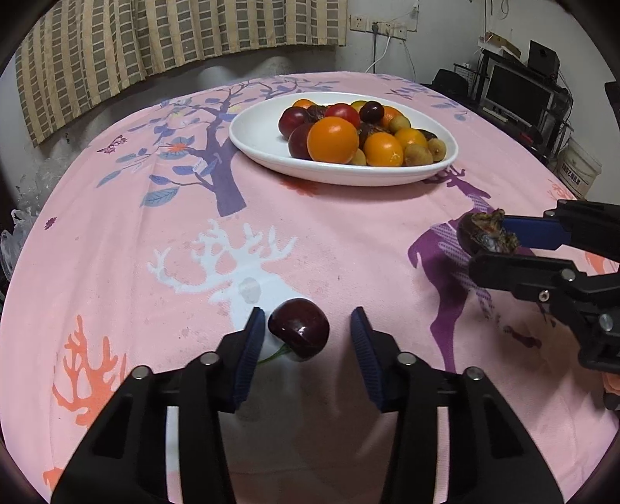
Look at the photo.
Between the dark red cherry located at (299, 328) and the bench located at (116, 271), the one that lies farther from the camera is the bench.
The span of the dark red cherry located at (299, 328) from edge to edge is 2.8 cm.
As the crow flies, the bench located at (116, 271) to the dark red cherry located at (299, 328) is 14.7 cm.
